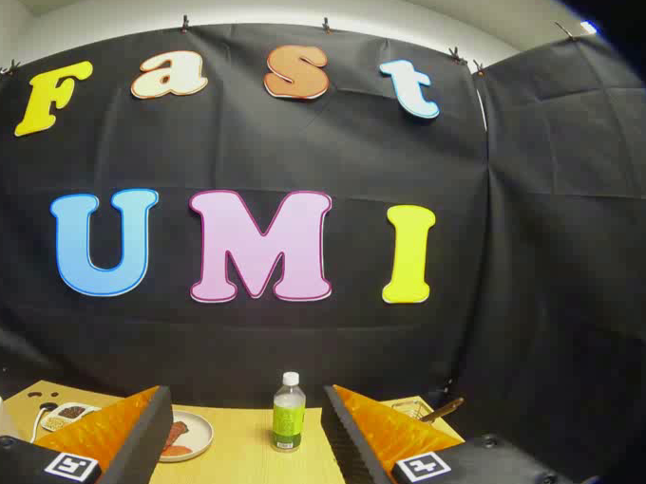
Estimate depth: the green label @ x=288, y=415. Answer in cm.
It's roughly 48.7 cm from the lens.
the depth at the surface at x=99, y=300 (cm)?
The camera is 66.1 cm from the surface at x=99, y=300.
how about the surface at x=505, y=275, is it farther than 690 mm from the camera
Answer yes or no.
Yes
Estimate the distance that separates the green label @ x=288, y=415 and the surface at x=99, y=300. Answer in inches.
~23.6 in
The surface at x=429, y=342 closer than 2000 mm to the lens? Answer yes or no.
Yes
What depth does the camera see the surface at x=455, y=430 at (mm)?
The surface at x=455, y=430 sits about 859 mm away.
